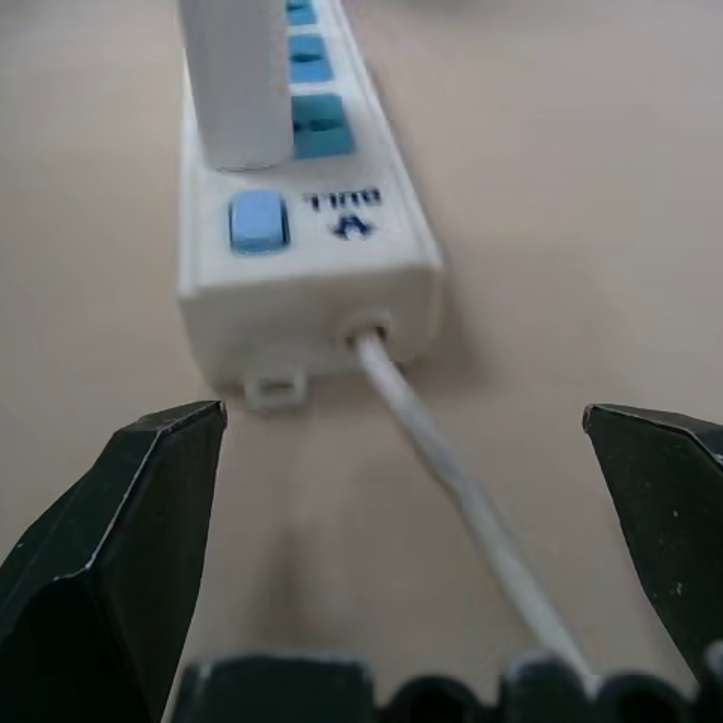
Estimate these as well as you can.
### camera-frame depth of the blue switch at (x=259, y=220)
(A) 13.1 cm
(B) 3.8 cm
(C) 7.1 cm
A

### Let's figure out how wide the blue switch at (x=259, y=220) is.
1.3 cm

